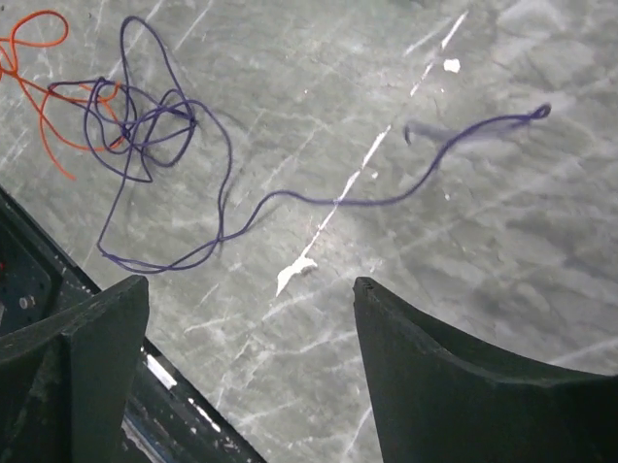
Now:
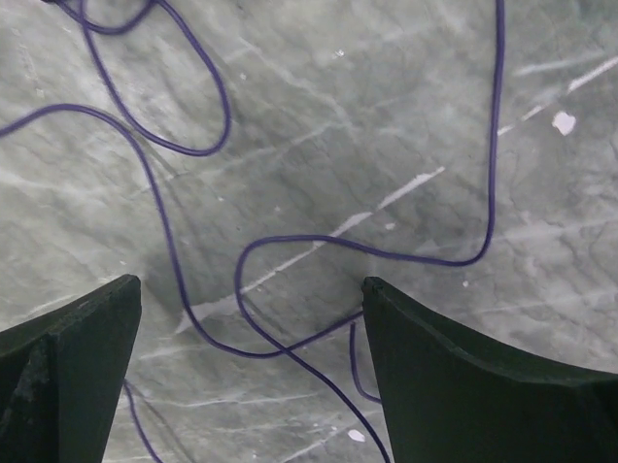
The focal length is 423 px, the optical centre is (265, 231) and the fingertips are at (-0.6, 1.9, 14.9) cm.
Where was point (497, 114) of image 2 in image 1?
[407, 81]
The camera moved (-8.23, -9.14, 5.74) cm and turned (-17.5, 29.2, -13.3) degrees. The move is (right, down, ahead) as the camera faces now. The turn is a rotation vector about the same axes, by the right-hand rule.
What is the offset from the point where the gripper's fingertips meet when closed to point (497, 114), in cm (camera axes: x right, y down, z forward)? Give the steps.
Same point in image 1: (407, 81)
Lens distortion: small
With the camera's turn undone = (407, 81) rotated by (17.5, -29.2, 13.3) degrees = (241, -56)
Shift in x = 241 - 497 = -256 px
Pixels from centre = 241 - 265 = -24 px
Depth = (focal length · move right - pixels from centre · move ahead) / shift = (423 · (-8.23) - (-24) · 5.74) / (-256) = (-3481.29 - (-137.76)) / (-256) = -3343.53 / (-256) = 13.1 cm
Right of the camera = (x - centre x) · depth / focal length = (497 - 265) · 13.1 / 423 = 7.2 cm
Down from the camera = (y - centre y) · depth / focal length = (114 - 231) · 13.1 / 423 = -3.6 cm
From the fingertips = (right, down, depth) - fingertips = (7.2, -3.6, 13.1) - (-0.6, 1.9, 14.9) = (7.8, -5.5, -1.8) cm
Between the fingers? no
